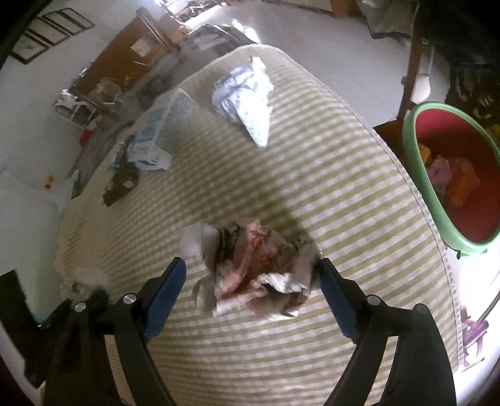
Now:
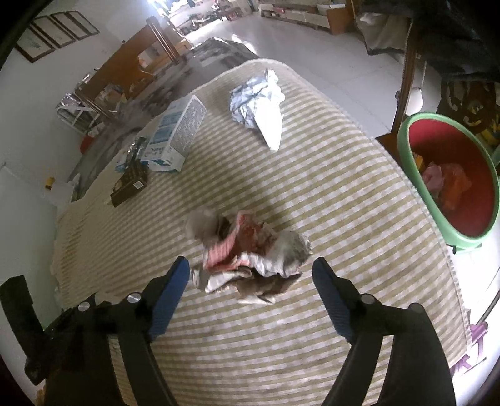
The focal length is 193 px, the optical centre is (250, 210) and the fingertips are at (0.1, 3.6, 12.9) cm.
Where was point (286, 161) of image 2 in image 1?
[274, 159]
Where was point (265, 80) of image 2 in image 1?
[250, 69]
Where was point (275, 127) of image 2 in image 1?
[261, 122]
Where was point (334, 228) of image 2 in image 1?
[324, 239]
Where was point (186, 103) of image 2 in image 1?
[171, 97]
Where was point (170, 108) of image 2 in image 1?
[156, 104]
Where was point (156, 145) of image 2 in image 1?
[142, 144]
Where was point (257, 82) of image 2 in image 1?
[241, 71]
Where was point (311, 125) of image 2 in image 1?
[304, 117]
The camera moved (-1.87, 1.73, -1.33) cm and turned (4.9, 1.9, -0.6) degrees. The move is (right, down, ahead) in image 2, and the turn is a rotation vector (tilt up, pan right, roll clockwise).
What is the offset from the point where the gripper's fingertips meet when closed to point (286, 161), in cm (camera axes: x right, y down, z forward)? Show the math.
Same point in image 1: (274, 159)
Lens distortion: small
Corrected for the turn = (274, 159) rotated by (-4.9, -1.9, 0.6) degrees = (268, 177)
Parallax in x = 268 - 286 = -18 px
Pixels from centre = 268 - 250 = 18 px
Depth = (focal length * move right - pixels from centre * move ahead) / parallax = (193 * (-1.87) - 18 * (-1.33)) / (-18) = (-360.91 - (-23.94)) / (-18) = -336.97 / (-18) = 18.7 cm
Right of the camera ≈ 3.7 cm
Down from the camera ≈ -4.9 cm
Offset = (right, down, depth) - fingertips = (3.7, -4.9, 18.7) - (0.1, 3.6, 12.9) = (3.6, -8.5, 5.8) cm
If I closed now, would that point be between the fingertips? no
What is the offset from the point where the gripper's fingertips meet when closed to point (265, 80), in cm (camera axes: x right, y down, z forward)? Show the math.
Same point in image 1: (250, 69)
Lens distortion: too large to triangulate
Depth by eye ≈ 16.4 cm
Right of the camera ≈ 1.5 cm
Down from the camera ≈ -13.3 cm
Offset = (right, down, depth) - fingertips = (1.5, -13.3, 16.4) - (0.1, 3.6, 12.9) = (1.4, -16.9, 3.5) cm
If I closed now, would that point be between the fingertips? no
